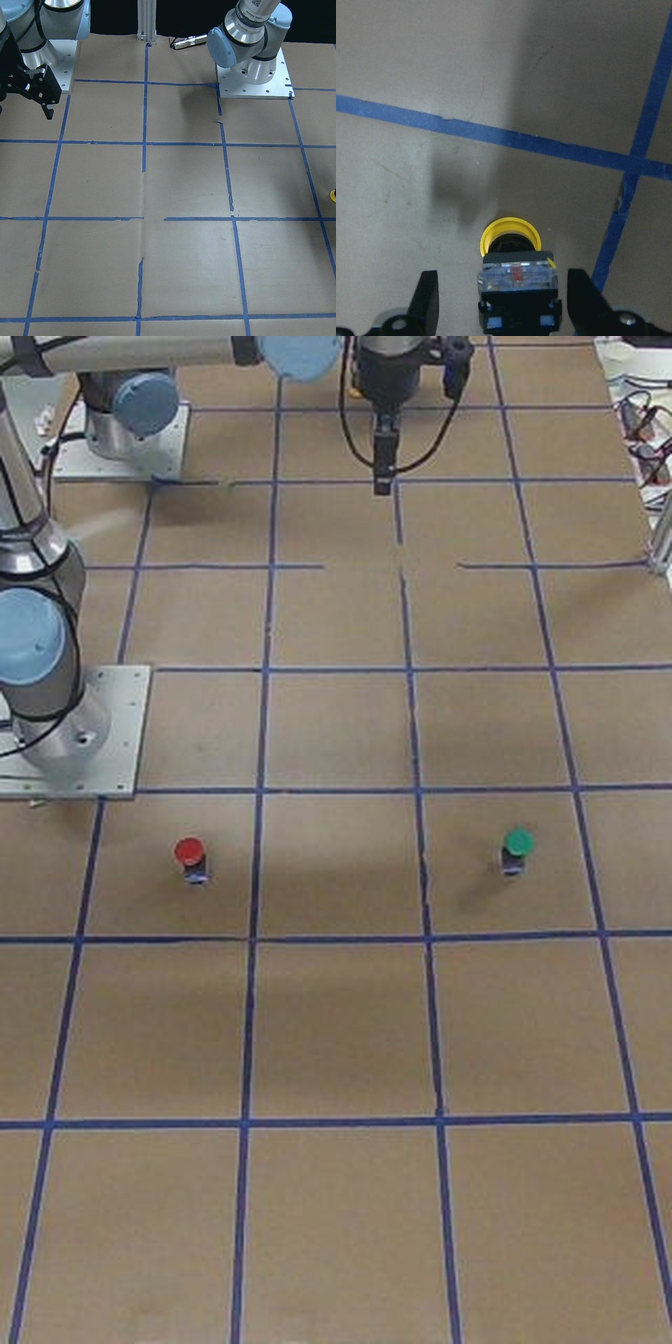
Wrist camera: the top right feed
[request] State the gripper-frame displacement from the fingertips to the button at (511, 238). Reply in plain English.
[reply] The button at (511, 238) is 0.3in right, 0.6in up and 1.1in forward.
